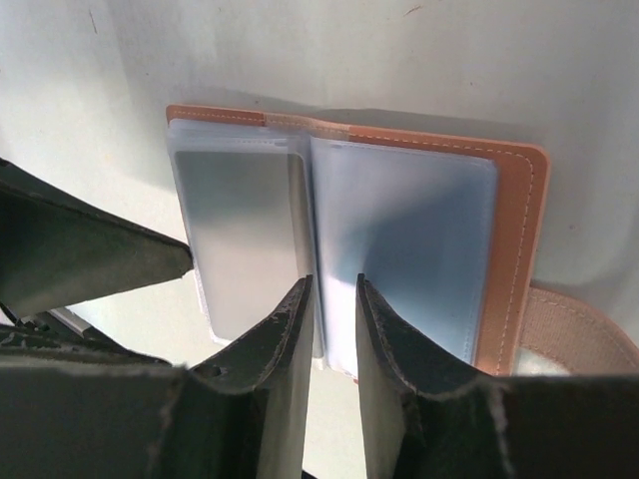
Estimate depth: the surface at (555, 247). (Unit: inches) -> 4.4
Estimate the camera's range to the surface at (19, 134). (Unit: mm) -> 336
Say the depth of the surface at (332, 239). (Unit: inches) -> 5.8
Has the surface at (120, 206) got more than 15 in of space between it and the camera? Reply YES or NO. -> NO
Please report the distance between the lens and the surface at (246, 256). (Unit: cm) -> 17.5
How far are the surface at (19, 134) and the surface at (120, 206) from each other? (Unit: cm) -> 13.9
